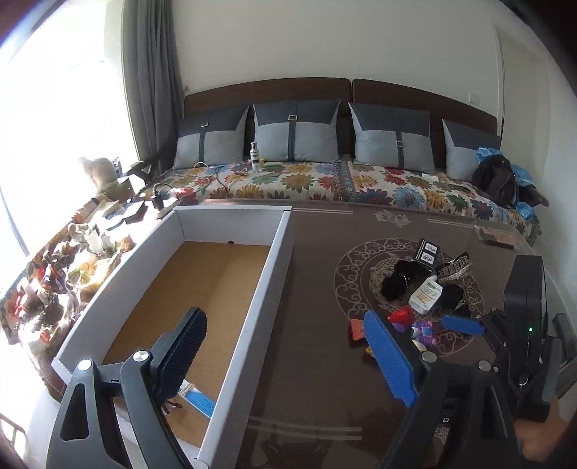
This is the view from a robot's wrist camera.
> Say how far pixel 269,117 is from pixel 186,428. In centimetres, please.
The straight-line distance between pixel 269,117 and pixel 186,428 is 151.7 centimetres.
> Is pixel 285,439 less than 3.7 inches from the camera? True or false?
false
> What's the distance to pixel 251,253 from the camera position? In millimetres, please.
Relative to the camera, pixel 251,253 sits at a depth of 516 millimetres.
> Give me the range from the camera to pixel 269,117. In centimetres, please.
Along the camera's viewing axis, pixel 269,117 is 125.0 centimetres out.
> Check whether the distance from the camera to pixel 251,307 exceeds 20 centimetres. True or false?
true
